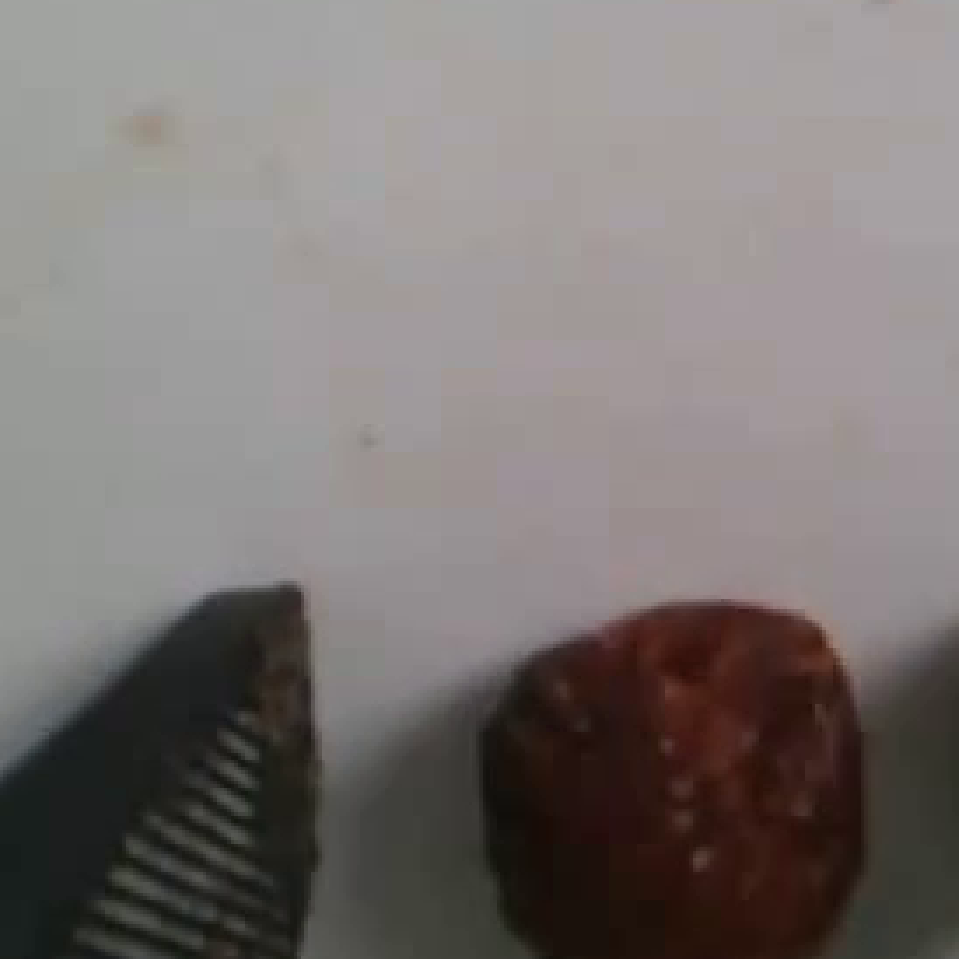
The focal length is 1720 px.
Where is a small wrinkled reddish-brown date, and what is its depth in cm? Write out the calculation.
Pixel: (670, 761)
Endpoints: (489, 824), (862, 793)
Apparent size = √((862 − 489)² + (824 − 793)²) = 374 px
Physical size ≈ 2.4 cm
Depth = focal length × physical size ÷ apparent size = 1720 × 2.4 ÷ 374 = 11.0 cm
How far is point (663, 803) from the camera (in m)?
0.106
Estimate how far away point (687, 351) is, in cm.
11.8
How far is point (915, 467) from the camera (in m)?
0.120
